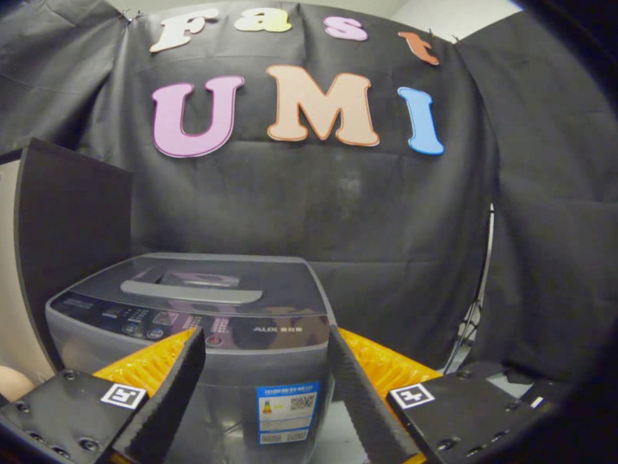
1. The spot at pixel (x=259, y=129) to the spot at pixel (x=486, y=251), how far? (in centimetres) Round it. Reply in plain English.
It comes to 96 cm.
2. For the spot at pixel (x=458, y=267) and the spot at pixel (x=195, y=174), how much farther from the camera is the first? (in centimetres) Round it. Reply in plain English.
My estimate is 17 cm.
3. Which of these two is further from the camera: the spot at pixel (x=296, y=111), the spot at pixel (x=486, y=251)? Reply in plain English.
The spot at pixel (x=486, y=251), I'd say.
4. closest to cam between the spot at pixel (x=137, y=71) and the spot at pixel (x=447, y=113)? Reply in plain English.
The spot at pixel (x=137, y=71), I think.
